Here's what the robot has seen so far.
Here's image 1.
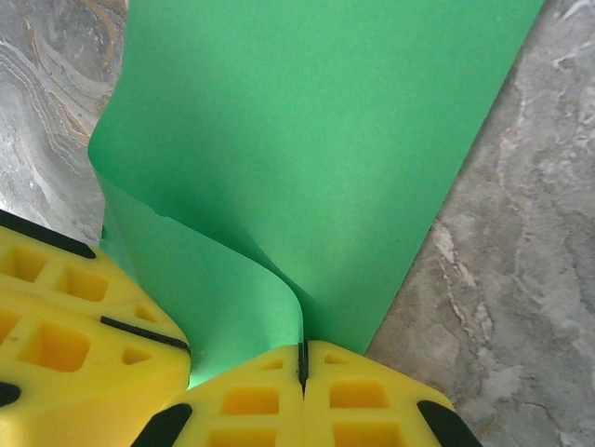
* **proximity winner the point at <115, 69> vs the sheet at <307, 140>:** The sheet at <307, 140>.
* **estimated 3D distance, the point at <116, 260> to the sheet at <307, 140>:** 3.0 inches.
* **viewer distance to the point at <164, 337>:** 3.4 inches.
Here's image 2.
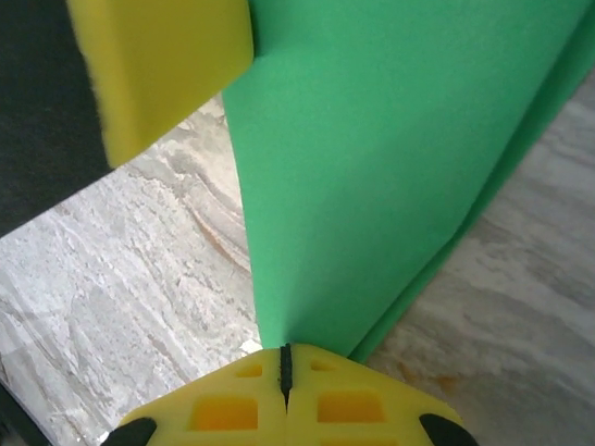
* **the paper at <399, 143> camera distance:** 2.9 inches.
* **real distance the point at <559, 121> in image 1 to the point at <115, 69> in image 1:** 4.4 inches.
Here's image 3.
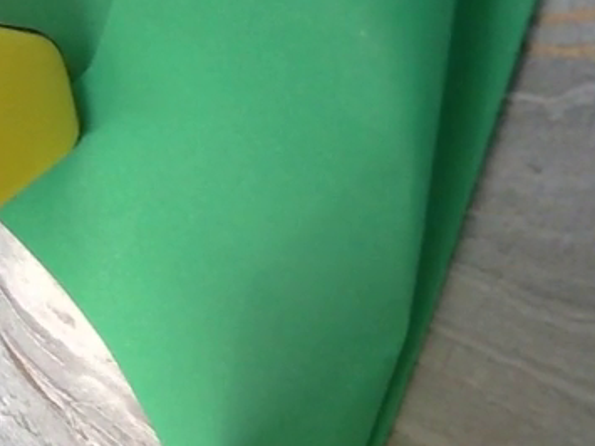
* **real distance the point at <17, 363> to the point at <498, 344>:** 4.0 inches.
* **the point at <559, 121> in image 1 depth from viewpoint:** 2.4 inches.
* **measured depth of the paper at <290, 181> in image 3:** 2.9 inches.
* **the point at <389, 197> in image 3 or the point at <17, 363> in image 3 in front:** The point at <389, 197> in image 3.
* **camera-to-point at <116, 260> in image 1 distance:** 4.6 inches.
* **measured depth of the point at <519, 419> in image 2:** 3.0 inches.
